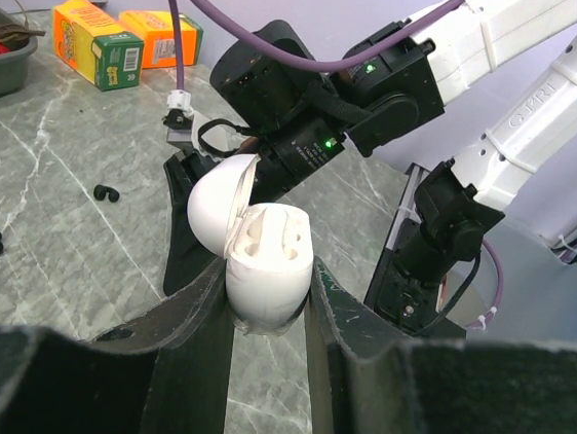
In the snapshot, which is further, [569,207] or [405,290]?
[569,207]

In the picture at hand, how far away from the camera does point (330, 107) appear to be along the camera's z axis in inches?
11.84

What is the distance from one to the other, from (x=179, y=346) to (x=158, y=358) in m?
0.01

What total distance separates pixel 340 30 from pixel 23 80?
48.1 centimetres

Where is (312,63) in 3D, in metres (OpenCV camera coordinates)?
(0.016, -0.103, 0.268)

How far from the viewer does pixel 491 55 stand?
293 mm

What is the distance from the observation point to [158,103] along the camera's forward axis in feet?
2.02

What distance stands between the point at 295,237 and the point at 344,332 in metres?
0.04

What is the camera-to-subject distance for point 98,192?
17.27 inches

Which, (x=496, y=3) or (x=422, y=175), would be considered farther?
(x=422, y=175)

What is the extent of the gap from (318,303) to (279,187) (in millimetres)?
249

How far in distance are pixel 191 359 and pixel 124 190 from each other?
42.8cm

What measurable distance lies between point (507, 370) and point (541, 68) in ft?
2.33

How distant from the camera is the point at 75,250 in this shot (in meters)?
0.38

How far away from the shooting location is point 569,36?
56.3cm

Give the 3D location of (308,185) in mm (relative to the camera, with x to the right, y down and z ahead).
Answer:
(30, -46, 594)

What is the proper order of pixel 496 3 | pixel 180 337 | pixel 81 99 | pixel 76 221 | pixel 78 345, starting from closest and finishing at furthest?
pixel 78 345, pixel 180 337, pixel 496 3, pixel 76 221, pixel 81 99

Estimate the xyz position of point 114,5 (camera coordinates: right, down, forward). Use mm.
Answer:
(-364, -442, 831)

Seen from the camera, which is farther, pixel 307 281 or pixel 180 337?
pixel 307 281

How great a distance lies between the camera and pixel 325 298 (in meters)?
0.10

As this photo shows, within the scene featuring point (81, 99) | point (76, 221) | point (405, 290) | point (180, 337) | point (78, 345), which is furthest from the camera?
point (81, 99)

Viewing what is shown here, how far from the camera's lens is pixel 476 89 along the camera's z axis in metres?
0.65

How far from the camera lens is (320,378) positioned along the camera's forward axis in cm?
6.9
